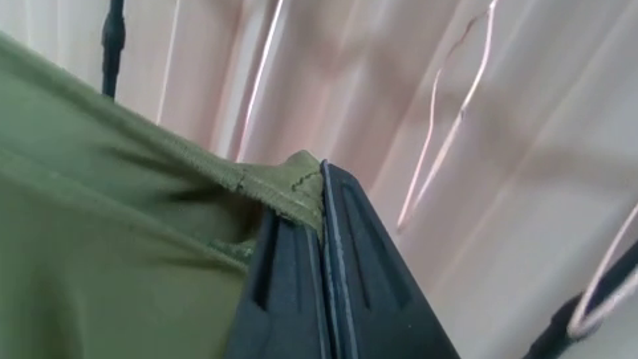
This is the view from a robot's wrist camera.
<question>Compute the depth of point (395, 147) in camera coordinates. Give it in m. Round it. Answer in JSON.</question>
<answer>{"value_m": 0.73}</answer>
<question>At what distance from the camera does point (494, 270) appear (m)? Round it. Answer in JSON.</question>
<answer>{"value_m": 0.75}</answer>
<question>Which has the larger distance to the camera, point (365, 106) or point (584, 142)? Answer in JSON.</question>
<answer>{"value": "point (365, 106)"}</answer>
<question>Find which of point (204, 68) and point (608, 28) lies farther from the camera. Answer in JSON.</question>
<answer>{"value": "point (204, 68)"}</answer>
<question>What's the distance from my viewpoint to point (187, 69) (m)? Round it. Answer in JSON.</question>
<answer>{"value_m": 0.81}</answer>
